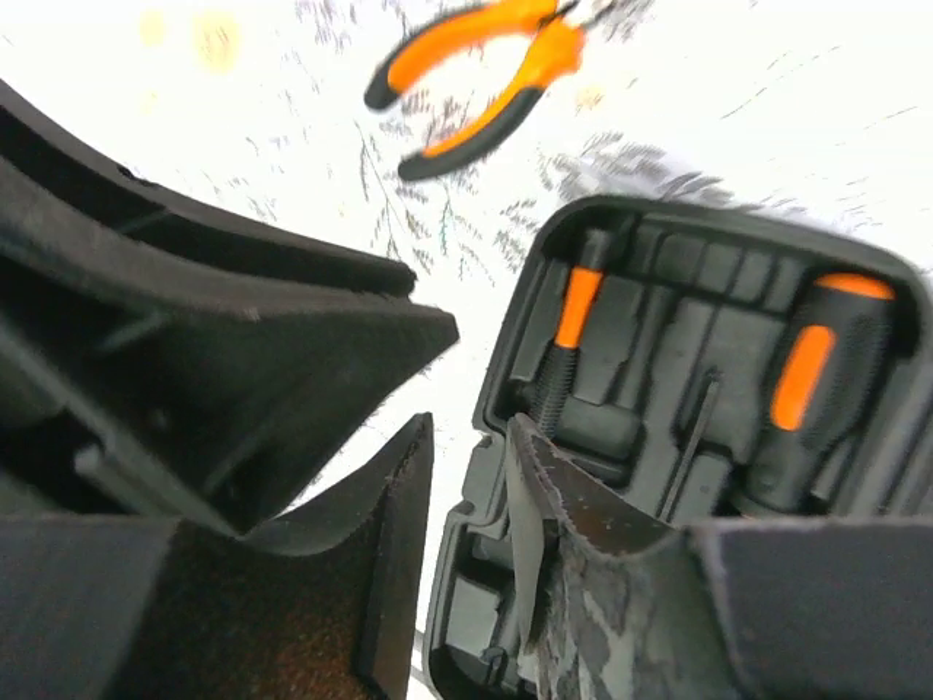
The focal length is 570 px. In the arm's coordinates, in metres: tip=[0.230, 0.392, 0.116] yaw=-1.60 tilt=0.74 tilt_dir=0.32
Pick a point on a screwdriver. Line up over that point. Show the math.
Screwdriver: at (834, 343)
Going straight down, the gripper lands at: (538, 362)
Offset right in the image ≈ 0.105 m
Offset up in the image ≈ 0.014 m
Image right, in the arm's axes = (cos(yaw), sin(yaw)) = (cos(-1.60), sin(-1.60)) = (-0.029, -1.000)
Image up, in the arm's axes = (-sin(yaw), cos(yaw)) = (1.000, -0.029)
Move = offset right · image right + offset up · image up = 0.105 · (-0.029, -1.000) + 0.014 · (1.000, -0.029) = (0.011, -0.105) m
Target = tip + move = (0.230, 0.392) + (0.011, -0.105) = (0.241, 0.287) m
Distance to move = √(0.011² + (-0.105)²) = 0.106 m
Lined up before the move (within 0.02 m)? 0.106 ≥ 0.02, so no
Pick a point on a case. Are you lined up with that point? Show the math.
Case: at (704, 288)
Going straight down, the gripper lands at: (538, 362)
Offset right in the image ≈ 0.064 m
Offset up in the image ≈ 0.031 m
Image right, in the arm's axes = (cos(yaw), sin(yaw)) = (cos(-1.60), sin(-1.60)) = (-0.029, -1.000)
Image up, in the arm's axes = (-sin(yaw), cos(yaw)) = (1.000, -0.029)
Move = offset right · image right + offset up · image up = 0.064 · (-0.029, -1.000) + 0.031 · (1.000, -0.029) = (0.029, -0.065) m
Target = tip + move = (0.230, 0.392) + (0.029, -0.065) = (0.259, 0.327) m
Distance to move = √(0.029² + (-0.065)²) = 0.071 m
Lined up (within 0.02 m)? 0.071 ≥ 0.02, so no
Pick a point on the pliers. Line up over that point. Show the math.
Pliers: at (556, 50)
Going straight down, the gripper lands at: (538, 362)
Offset right in the image ≈ 0.003 m
Offset up in the image ≈ 0.121 m
Image right, in the arm's axes = (cos(yaw), sin(yaw)) = (cos(-1.60), sin(-1.60)) = (-0.029, -1.000)
Image up, in the arm's axes = (-sin(yaw), cos(yaw)) = (1.000, -0.029)
Move = offset right · image right + offset up · image up = 0.003 · (-0.029, -1.000) + 0.121 · (1.000, -0.029) = (0.121, -0.007) m
Target = tip + move = (0.230, 0.392) + (0.121, -0.007) = (0.351, 0.385) m
Distance to move = √(0.121² + (-0.007)²) = 0.121 m
Lined up before the move (within 0.02 m)? 0.121 ≥ 0.02, so no
